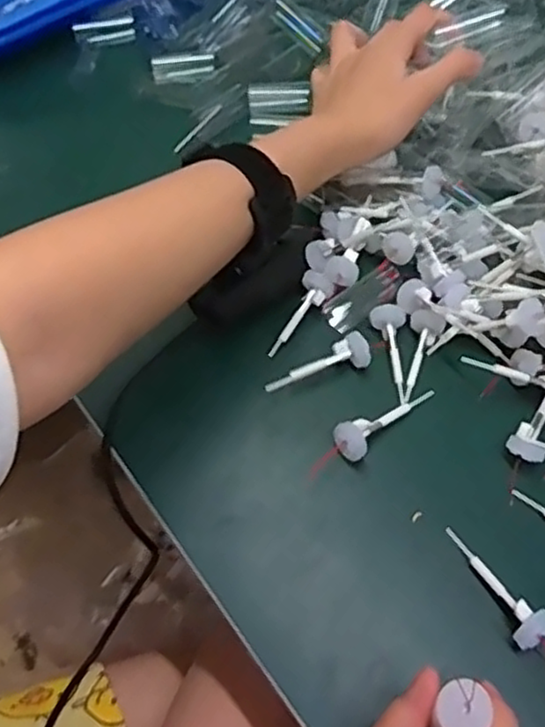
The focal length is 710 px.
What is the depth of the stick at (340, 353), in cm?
40.9
